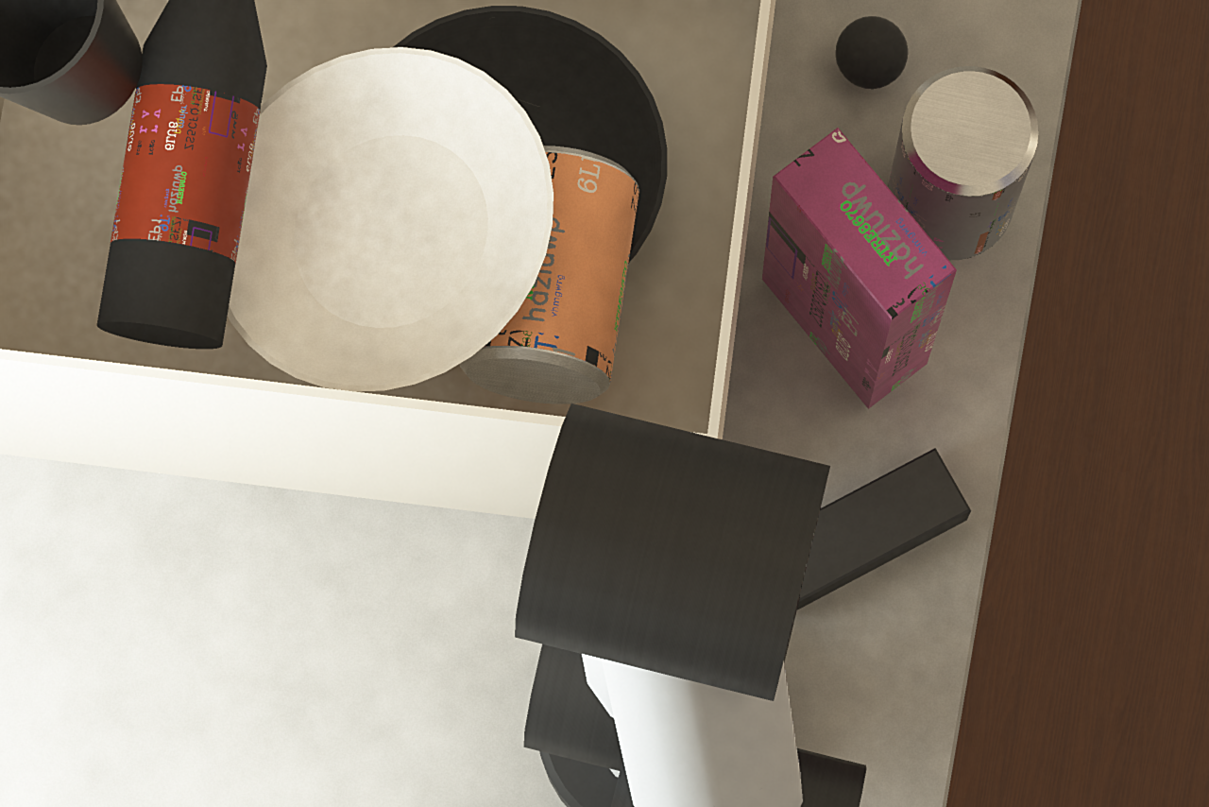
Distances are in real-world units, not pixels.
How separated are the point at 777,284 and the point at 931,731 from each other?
23.9 centimetres

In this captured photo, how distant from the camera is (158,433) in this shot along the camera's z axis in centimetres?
159.5

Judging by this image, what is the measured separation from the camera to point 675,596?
1249mm

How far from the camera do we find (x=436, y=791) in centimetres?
165.2

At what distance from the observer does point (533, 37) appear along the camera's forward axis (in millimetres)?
1705

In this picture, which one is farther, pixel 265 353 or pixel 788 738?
pixel 265 353

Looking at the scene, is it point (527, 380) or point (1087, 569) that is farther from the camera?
point (1087, 569)

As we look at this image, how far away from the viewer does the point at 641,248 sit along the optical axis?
5.617 ft

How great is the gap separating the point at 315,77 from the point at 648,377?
0.764 feet

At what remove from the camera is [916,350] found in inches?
64.50

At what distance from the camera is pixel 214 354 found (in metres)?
1.70

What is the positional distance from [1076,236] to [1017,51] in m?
0.84

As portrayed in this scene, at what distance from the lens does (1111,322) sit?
2.54 meters

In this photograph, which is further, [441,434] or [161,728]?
[161,728]

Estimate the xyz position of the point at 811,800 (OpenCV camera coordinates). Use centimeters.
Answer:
(8.9, 17.1, 142.4)

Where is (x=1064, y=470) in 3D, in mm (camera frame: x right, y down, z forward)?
(349, 51, 2517)

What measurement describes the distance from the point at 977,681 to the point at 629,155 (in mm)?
890
